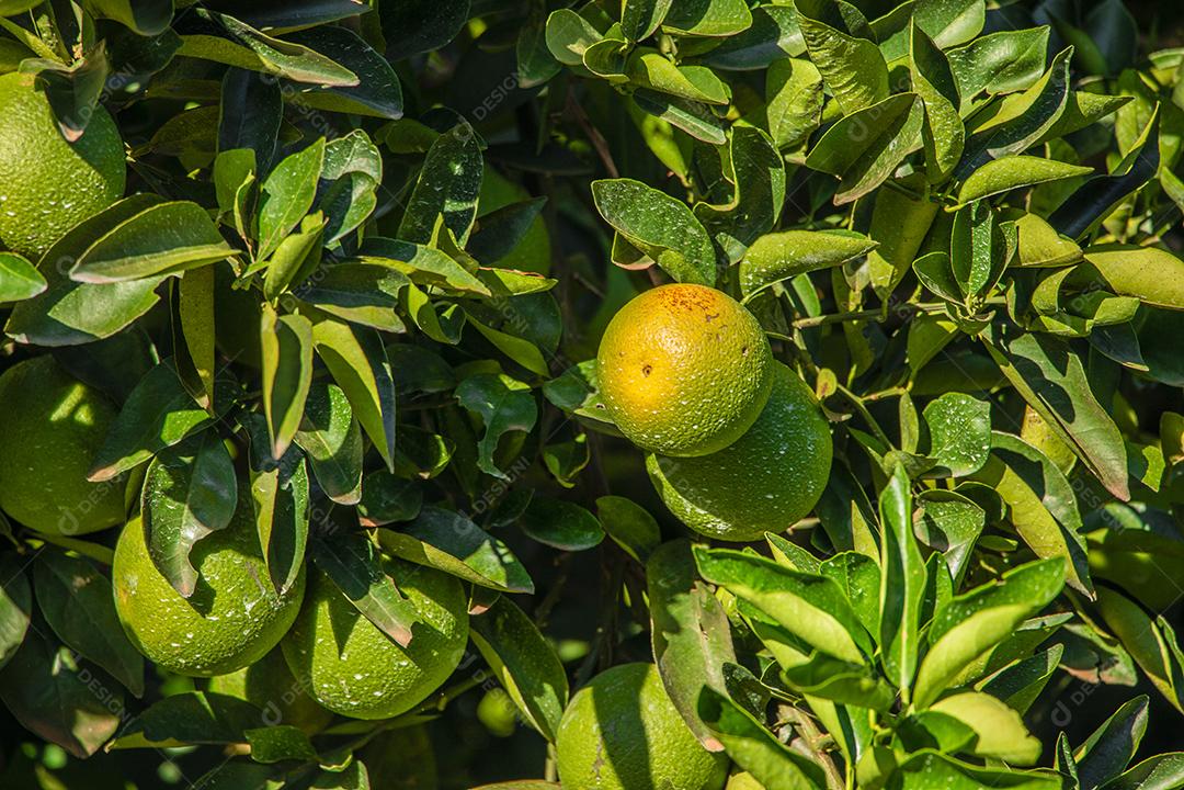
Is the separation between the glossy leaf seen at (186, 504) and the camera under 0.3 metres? No.
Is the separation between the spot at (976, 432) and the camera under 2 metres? Yes.
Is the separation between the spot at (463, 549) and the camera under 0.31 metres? No.
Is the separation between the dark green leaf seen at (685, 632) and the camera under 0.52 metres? No.
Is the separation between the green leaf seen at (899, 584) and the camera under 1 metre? Yes.
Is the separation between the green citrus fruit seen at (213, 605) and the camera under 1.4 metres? Yes.
